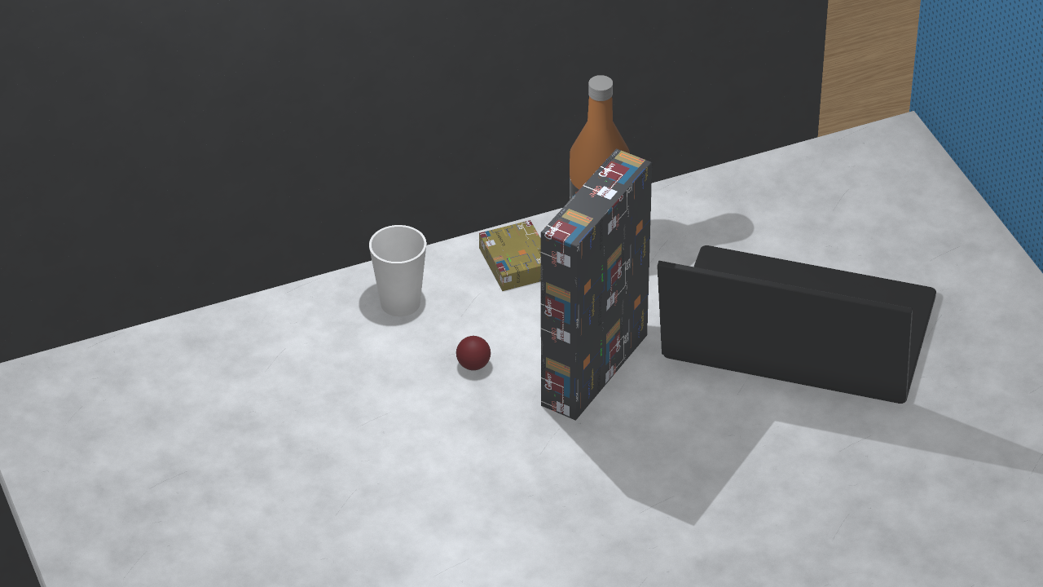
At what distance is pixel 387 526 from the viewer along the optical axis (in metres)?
3.67

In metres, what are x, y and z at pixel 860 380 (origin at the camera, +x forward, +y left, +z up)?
(3.801, -0.419, -0.107)

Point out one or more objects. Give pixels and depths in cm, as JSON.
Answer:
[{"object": "ball", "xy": [473, 353], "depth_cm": 383.9}, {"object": "cup", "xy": [398, 267], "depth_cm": 387.2}]

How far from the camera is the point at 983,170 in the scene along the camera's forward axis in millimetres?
4079

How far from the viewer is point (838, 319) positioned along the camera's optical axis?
3.71 meters

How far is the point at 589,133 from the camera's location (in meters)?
3.85

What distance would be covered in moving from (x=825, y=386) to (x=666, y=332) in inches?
8.27

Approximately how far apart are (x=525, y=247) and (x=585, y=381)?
280 mm

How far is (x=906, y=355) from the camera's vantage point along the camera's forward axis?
3729 millimetres

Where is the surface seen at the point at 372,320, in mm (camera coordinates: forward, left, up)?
(3937, 190, -35)

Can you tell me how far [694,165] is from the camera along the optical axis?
458.0 cm

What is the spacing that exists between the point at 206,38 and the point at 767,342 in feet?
2.85

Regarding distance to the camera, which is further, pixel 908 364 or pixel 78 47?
pixel 78 47

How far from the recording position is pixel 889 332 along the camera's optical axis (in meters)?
3.70

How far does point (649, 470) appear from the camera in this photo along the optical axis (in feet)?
12.27

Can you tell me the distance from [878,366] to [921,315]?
7.14 inches

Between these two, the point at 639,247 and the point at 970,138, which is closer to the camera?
the point at 639,247

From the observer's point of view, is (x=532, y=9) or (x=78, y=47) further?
(x=532, y=9)
